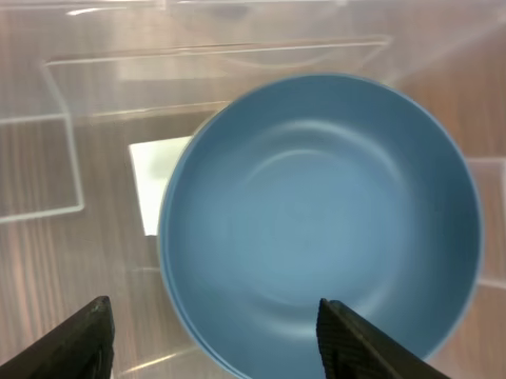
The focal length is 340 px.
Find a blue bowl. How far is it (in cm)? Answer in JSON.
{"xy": [319, 206], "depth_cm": 26.9}
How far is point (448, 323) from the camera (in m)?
0.232
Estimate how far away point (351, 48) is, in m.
0.302
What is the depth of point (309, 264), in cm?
27.1
